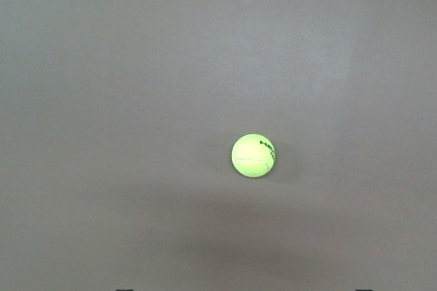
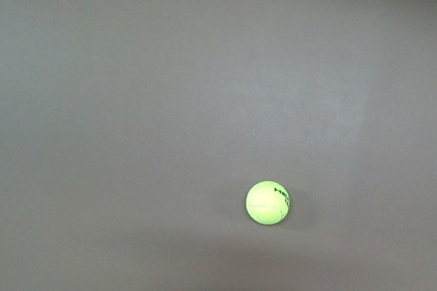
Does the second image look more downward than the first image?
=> no
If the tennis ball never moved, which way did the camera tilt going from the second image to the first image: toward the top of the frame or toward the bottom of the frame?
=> toward the bottom of the frame
